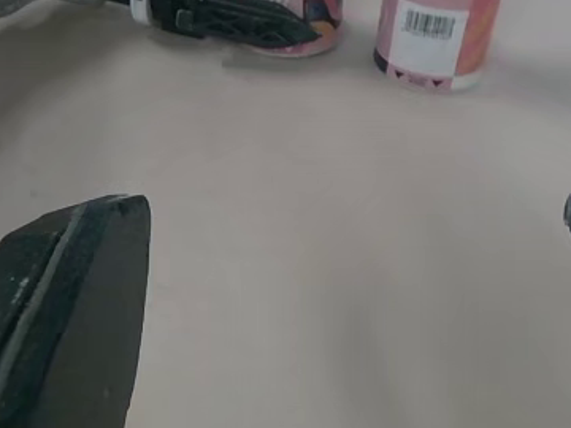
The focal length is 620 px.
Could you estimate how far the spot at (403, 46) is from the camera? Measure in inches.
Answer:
14 inches, roughly.
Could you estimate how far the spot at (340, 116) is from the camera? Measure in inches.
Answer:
14 inches, roughly.
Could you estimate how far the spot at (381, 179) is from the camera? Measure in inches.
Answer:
12 inches, roughly.
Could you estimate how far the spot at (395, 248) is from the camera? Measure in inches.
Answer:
11 inches, roughly.
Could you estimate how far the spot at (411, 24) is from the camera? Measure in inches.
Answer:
14 inches, roughly.
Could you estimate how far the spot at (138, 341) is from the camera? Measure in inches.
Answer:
4 inches, roughly.
